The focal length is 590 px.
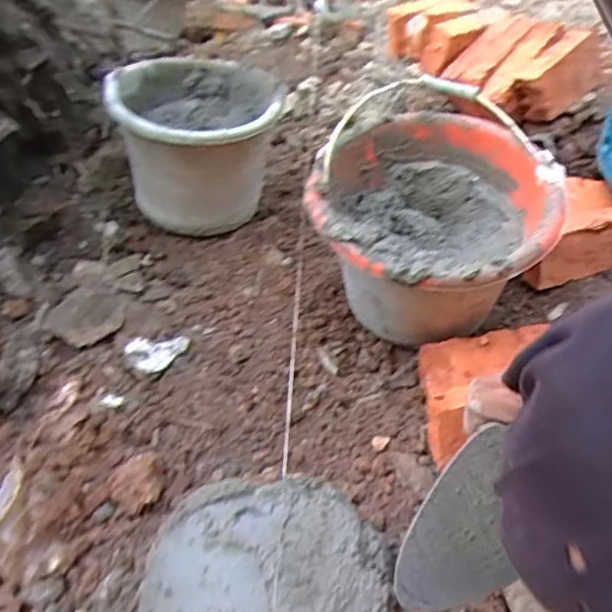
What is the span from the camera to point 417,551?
13.95 inches

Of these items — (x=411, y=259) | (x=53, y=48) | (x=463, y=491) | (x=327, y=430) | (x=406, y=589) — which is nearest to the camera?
(x=406, y=589)

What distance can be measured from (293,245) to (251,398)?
0.30 m

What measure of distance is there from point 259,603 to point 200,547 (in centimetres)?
7.0

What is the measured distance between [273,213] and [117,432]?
0.45 meters

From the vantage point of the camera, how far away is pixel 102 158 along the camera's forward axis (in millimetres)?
945

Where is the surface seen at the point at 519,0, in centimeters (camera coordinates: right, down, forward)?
(67.4, -96.6, 185.2)

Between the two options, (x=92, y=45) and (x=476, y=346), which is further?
(x=92, y=45)

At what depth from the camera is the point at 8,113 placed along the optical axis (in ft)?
2.50

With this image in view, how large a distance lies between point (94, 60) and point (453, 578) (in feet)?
3.12

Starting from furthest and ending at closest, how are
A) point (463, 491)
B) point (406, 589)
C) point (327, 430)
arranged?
point (327, 430) > point (463, 491) > point (406, 589)

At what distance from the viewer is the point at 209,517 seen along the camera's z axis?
0.53 metres

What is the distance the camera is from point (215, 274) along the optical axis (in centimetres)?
84.1

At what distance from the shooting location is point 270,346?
2.414ft

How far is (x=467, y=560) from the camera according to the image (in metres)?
0.37

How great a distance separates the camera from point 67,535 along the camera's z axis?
0.55 meters

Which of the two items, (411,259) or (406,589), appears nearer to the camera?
(406,589)

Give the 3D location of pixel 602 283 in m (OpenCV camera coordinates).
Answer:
(0.396, -0.030, 0.783)

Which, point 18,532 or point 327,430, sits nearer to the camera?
point 18,532

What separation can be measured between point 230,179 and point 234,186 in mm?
20

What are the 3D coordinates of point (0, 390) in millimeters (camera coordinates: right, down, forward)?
(-335, 93, 643)

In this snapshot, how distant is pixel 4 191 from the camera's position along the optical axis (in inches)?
31.00

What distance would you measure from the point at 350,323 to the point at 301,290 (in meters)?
0.09
